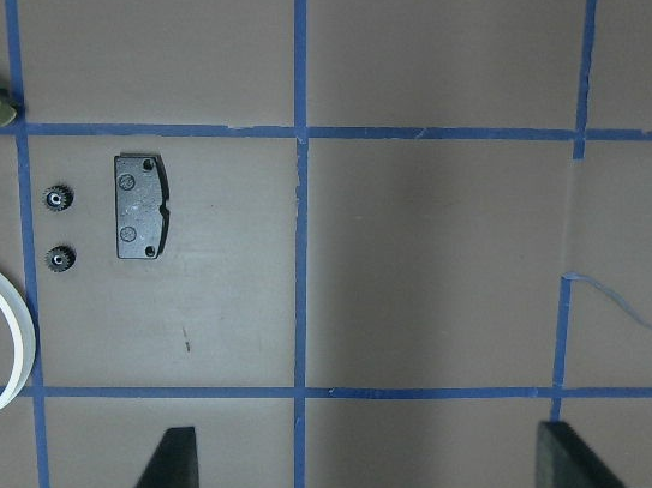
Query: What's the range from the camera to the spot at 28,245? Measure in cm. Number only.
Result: 48.8
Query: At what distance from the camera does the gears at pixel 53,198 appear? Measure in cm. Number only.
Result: 47.4
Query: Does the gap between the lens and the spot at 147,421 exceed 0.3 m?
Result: yes
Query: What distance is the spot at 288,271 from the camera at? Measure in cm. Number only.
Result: 49.8
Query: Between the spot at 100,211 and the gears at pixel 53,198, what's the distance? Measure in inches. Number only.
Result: 1.5
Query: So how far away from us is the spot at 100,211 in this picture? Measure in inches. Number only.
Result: 19.1
